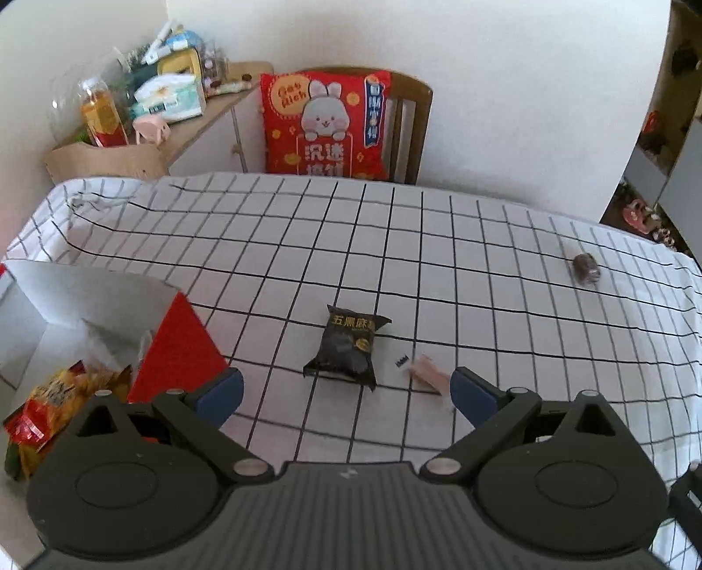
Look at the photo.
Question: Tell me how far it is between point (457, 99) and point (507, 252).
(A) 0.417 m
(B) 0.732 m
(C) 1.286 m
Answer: (B)

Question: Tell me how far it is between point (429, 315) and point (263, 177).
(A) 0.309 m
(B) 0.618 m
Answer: (A)

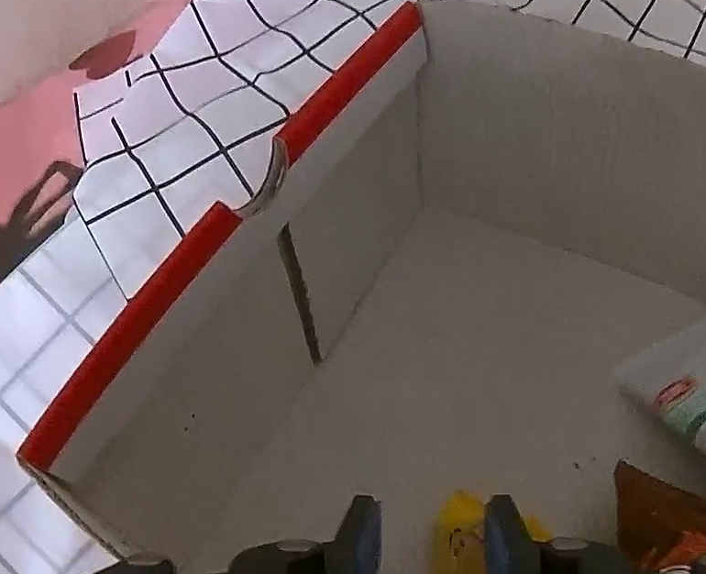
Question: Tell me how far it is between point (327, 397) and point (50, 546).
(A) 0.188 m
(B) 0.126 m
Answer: (B)

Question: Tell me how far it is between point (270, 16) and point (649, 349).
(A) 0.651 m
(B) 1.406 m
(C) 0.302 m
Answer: (C)

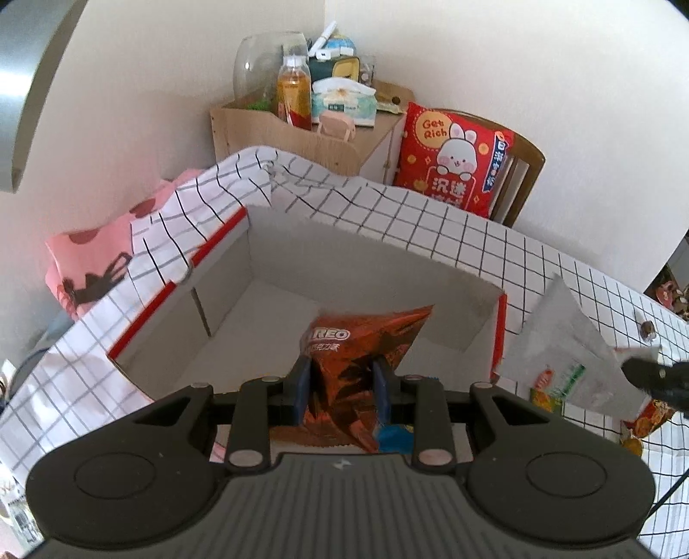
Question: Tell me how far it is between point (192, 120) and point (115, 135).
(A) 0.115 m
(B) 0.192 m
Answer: (B)

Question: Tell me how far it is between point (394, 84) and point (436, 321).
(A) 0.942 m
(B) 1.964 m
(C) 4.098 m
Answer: (A)

